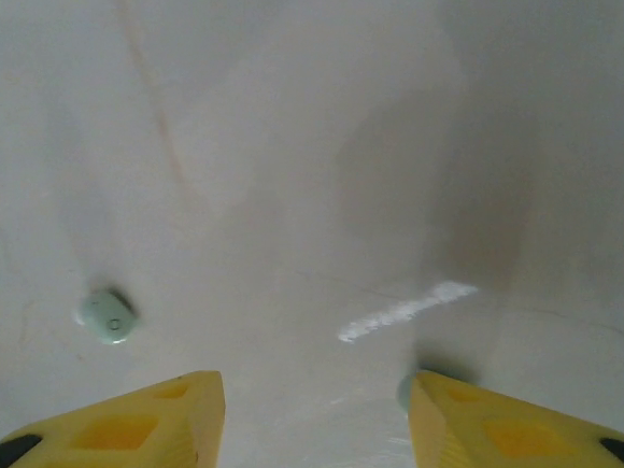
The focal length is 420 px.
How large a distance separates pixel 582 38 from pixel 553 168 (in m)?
0.02

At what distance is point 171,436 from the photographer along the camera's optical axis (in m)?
0.06

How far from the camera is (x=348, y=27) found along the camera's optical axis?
0.294ft

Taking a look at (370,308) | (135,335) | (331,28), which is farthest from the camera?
(135,335)

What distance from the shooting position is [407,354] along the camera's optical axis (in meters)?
0.12

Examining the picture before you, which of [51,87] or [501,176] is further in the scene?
[51,87]

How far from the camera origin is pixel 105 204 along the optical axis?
143mm

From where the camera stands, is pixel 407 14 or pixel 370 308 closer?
pixel 407 14

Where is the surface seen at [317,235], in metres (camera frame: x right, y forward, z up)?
(0.002, 0.116, 0.000)

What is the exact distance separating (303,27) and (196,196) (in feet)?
0.19

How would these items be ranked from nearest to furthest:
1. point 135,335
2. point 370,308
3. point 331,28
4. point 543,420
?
point 543,420 < point 331,28 < point 370,308 < point 135,335

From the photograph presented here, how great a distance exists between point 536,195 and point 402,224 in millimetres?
30

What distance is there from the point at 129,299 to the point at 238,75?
0.333ft

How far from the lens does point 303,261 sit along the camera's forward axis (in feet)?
0.40

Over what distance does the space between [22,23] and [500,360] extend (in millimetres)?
165

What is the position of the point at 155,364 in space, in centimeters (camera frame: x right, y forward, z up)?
(-6.6, 17.6, -5.5)

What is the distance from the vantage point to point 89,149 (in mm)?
134

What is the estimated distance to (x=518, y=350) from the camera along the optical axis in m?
0.11

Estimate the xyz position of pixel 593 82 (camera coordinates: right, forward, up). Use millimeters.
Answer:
(52, 78, 28)

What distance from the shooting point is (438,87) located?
88mm

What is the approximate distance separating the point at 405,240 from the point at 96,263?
119mm

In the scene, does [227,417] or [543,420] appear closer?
[543,420]

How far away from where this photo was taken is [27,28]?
122mm
